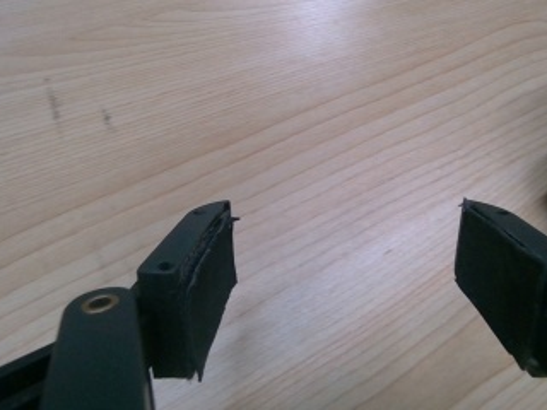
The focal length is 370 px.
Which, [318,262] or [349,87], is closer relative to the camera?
[318,262]

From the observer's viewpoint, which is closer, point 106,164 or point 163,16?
point 106,164

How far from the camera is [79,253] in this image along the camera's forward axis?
0.509 feet

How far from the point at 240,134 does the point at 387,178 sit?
74mm

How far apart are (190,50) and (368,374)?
0.186 metres

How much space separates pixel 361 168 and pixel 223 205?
96mm

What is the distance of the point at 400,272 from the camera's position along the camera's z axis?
0.493 feet

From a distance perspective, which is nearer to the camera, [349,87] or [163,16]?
[349,87]

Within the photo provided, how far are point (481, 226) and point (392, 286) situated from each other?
68 millimetres

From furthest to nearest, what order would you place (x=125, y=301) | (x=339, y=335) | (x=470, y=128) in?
(x=470, y=128), (x=339, y=335), (x=125, y=301)

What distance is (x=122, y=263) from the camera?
0.153 metres

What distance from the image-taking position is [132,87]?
197 mm

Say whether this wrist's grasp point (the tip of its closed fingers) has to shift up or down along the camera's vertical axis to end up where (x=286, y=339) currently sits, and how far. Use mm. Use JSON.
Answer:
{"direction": "down", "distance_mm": 43}

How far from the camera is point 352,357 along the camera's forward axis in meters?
0.135

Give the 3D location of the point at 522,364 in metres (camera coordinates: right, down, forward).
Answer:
(0.051, 0.033, 0.071)

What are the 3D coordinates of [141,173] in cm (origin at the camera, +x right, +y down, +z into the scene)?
(-5.9, -1.4, 17.3)

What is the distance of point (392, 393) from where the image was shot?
130 mm

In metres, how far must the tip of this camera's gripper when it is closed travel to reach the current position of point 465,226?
0.036

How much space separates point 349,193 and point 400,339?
0.215 ft

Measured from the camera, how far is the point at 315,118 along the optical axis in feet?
0.618

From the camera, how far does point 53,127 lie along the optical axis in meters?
0.185

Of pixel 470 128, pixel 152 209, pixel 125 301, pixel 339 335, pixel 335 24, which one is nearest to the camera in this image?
pixel 125 301

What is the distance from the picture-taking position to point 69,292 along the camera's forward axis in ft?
0.486

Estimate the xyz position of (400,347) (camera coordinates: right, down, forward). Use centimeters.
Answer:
(4.9, 5.4, 13.7)

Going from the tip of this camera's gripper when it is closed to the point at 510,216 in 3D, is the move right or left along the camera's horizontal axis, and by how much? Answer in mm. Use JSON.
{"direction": "right", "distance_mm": 37}

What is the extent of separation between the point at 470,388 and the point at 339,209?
3.39 inches

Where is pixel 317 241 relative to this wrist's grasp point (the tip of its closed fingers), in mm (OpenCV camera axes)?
(-1, 8, 45)
